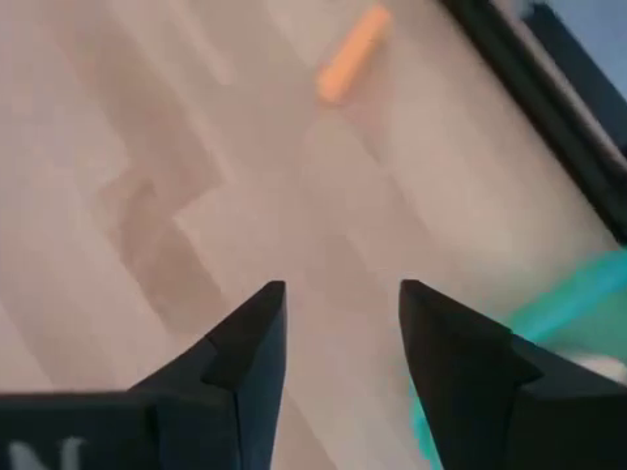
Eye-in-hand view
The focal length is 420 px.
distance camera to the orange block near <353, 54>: 26.9 centimetres.
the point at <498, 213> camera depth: 29.4 centimetres.
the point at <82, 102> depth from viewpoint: 30.5 centimetres.
